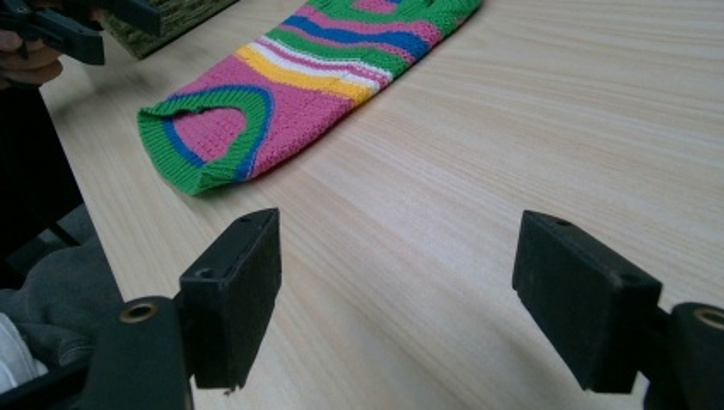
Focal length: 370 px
Q1. Next: depth of the surface at <407, 87> minus depth of the surface at <615, 241>. (in cm) Answer in JSON.
A1. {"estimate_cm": 9.3}

Q2. So is the basket at <171, 17> further from the camera than 30 cm, would you say? Answer in JSON.
A2. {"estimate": true}

Q3. camera to the sweater at <291, 94> distance pls
(in cm) Answer in JSON.
A3. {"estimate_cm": 23.6}

Q4. Checking: how far is the surface at <183, 228> from my camera right now? (in cm) Answer in JSON.
A4. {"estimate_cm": 19.7}

